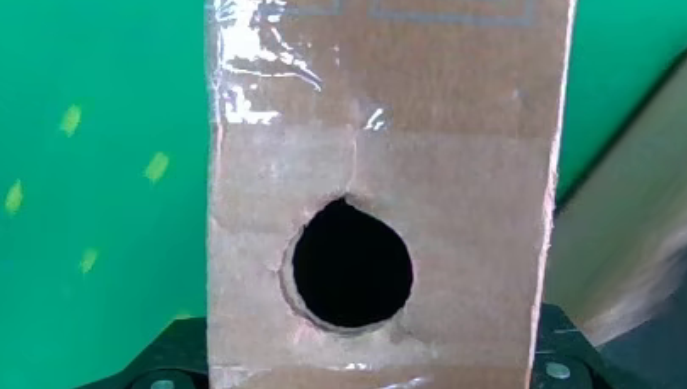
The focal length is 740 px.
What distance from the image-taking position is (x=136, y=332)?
44.9 centimetres

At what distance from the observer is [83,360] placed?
1.489 ft

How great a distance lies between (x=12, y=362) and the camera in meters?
0.459

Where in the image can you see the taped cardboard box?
(396, 73)

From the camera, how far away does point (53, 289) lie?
453mm

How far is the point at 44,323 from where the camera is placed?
45.5 cm
